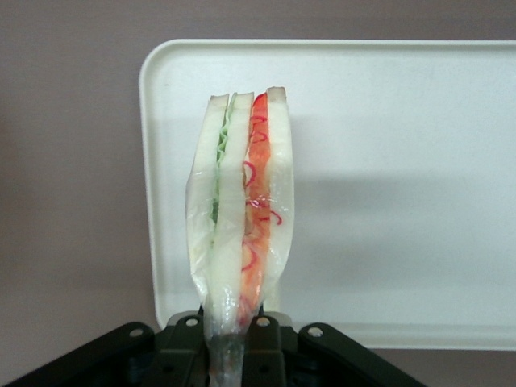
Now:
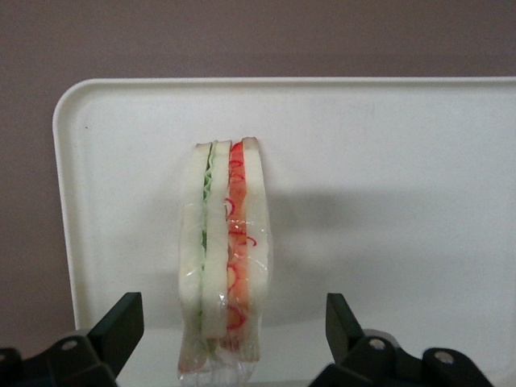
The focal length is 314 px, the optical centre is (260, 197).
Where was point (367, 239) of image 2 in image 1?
[416, 197]
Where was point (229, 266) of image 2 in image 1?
moved
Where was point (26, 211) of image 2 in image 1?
[112, 160]
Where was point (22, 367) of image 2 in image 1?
on the gripper
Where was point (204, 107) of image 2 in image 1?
[273, 68]
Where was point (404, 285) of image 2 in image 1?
[448, 241]
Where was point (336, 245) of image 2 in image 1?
[387, 201]
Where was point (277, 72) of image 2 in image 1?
[343, 35]
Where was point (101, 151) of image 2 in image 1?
[178, 106]
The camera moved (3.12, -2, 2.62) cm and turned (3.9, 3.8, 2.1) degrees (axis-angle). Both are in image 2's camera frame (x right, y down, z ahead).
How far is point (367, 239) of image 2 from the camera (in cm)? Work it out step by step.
Same point in image 1: (416, 197)
Lens distortion: small
Corrected for the turn = (416, 197) rotated by (-3.9, -3.8, -2.1) degrees = (391, 213)
Shift in y = 213 − 239 = -26 px
Pixels from centre = 213 − 197 = 16 px
Depth = (focal length × move down − pixels from centre × move ahead) / shift = (314 × (-2) − 16 × 2.62) / (-26) = (-628 − 41.92) / (-26) = -669.92 / (-26) = 25.8 cm
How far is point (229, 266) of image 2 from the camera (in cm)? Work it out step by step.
Same point in image 1: it moved, so can't triangulate
Depth ≈ 16.2 cm
